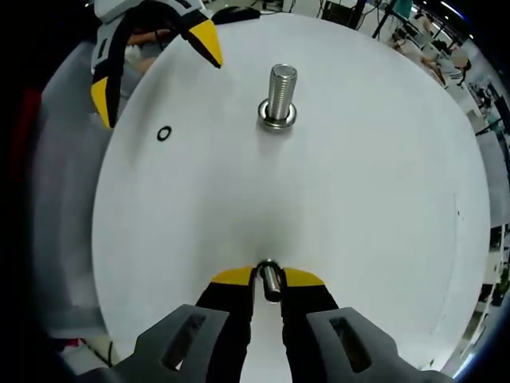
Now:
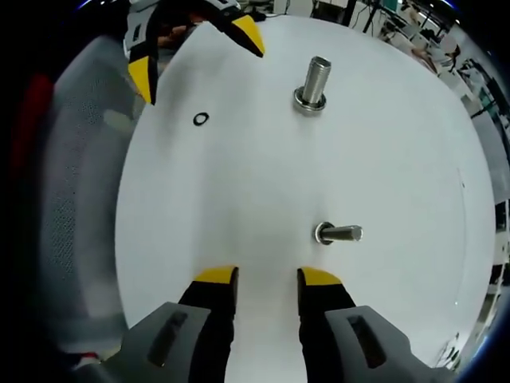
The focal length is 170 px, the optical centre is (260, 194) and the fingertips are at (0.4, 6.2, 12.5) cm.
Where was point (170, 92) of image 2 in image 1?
[145, 99]
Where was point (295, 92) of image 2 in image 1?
[260, 107]
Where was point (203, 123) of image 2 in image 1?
[166, 138]
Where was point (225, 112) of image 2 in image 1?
[190, 126]
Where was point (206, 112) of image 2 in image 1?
[170, 125]
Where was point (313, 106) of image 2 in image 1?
[280, 123]
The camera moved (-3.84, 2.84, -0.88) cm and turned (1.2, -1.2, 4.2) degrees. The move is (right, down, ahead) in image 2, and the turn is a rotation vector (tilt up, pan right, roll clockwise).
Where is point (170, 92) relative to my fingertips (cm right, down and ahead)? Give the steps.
Same point in image 1: (145, 99)
Lens distortion: too large to triangulate
Estimated depth ≈ 18.1 cm
Right of the camera ≈ -12.7 cm
Down from the camera ≈ -14.3 cm
Offset = (right, down, depth) - fingertips = (-12.7, -14.3, 18.1) - (0.4, 6.2, 12.5) = (-13.1, -20.5, 5.6) cm
Between the fingers? no
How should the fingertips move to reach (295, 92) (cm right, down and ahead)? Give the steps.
Same point in image 1: (260, 107)
Lens distortion: too large to triangulate
Estimated depth ≈ 15.4 cm
Right of the camera ≈ 3.7 cm
Down from the camera ≈ -10.8 cm
Offset = (right, down, depth) - fingertips = (3.7, -10.8, 15.4) - (0.4, 6.2, 12.5) = (3.3, -17.0, 2.9) cm
Between the fingers? no
